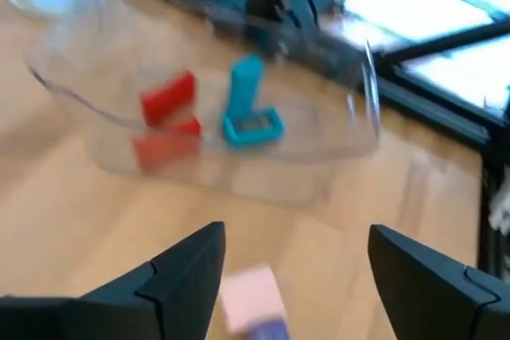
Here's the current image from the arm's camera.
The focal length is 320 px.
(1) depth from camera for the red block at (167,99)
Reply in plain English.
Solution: The depth of the red block at (167,99) is 0.324 metres.
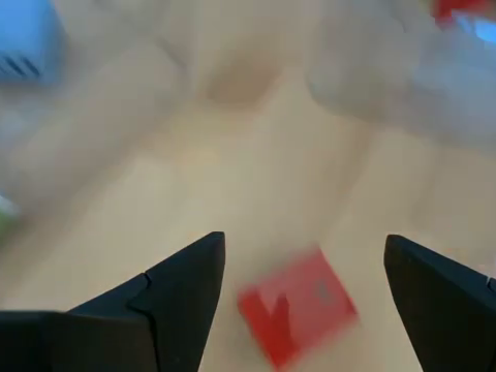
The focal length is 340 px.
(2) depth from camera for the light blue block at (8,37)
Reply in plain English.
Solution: The depth of the light blue block at (8,37) is 0.219 metres.
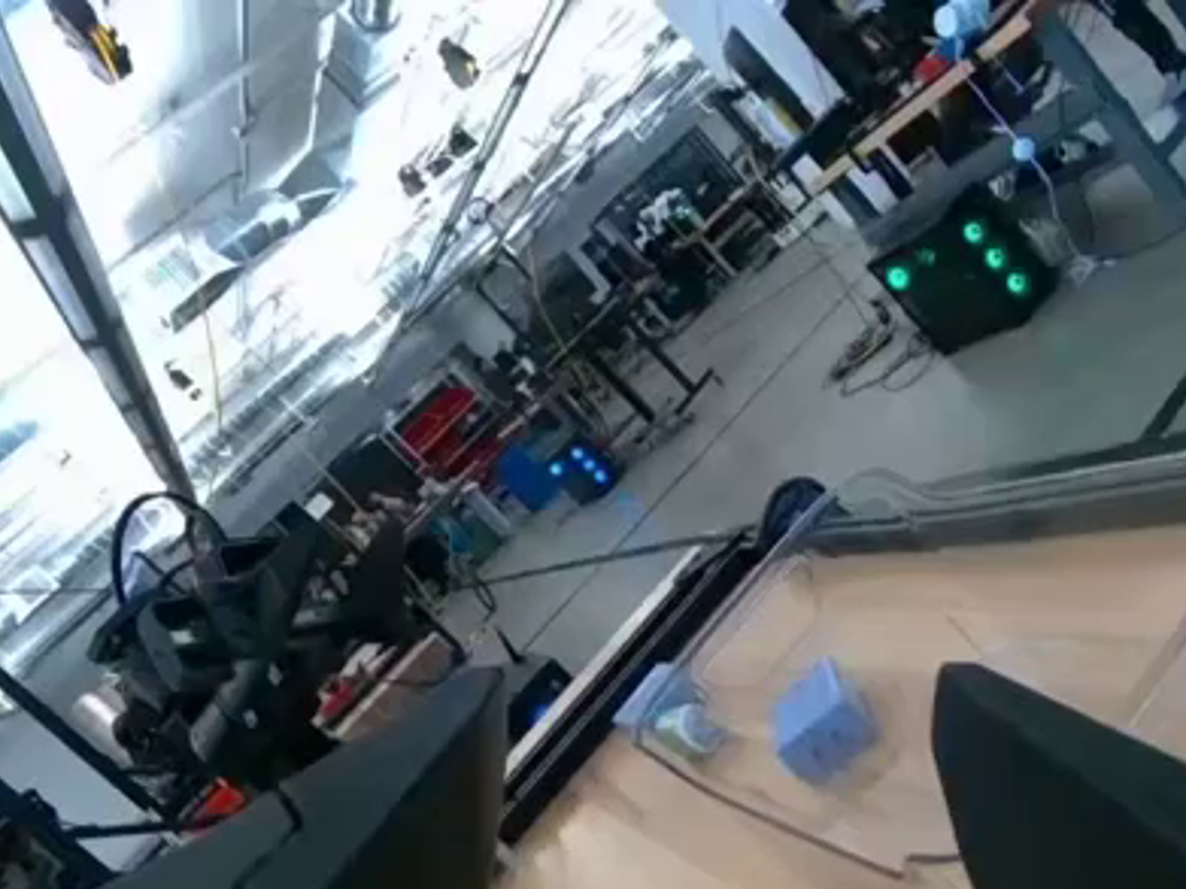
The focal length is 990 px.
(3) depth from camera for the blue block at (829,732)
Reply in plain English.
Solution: The depth of the blue block at (829,732) is 0.501 metres.
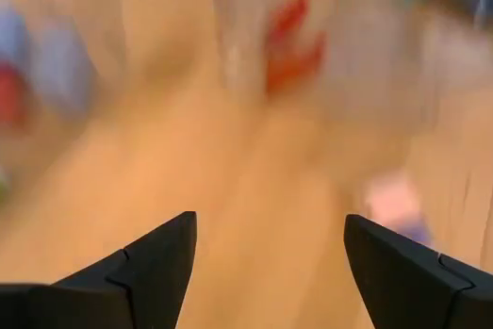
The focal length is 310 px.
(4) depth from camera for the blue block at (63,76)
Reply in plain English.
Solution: The depth of the blue block at (63,76) is 0.304 metres.
